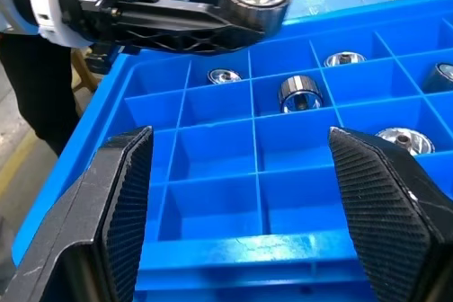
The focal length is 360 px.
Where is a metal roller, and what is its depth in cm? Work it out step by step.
Position in the image: (299, 93)
Endpoints: (279, 96), (319, 90)
Span in the image = sqrt((319 - 279)^2 + (96 - 90)^2) = 40 px
Actual span: about 2.7 cm
Depth = focal length * actual span / span in the image = 360 * 2.7 / 40 = 24.3 cm
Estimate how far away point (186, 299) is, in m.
0.174
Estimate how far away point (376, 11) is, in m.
0.278
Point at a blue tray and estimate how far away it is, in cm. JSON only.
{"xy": [271, 199], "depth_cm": 21.2}
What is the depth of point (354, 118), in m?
0.230
